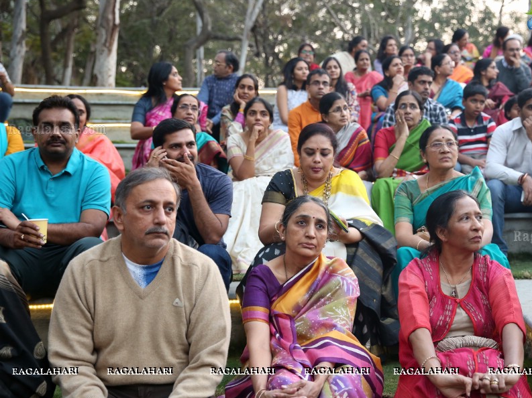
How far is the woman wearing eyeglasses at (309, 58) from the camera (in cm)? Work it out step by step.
Edges: (303, 42), (311, 70)
True size: about 40.0 cm
Size in pixels = sqrt((311 - 303)^2 + (70 - 42)^2) = 29 px
Focal length: about 670 px
Distance = focal length * true size / size in pixels = 670 * 40.0 / 29 = 924.1 cm
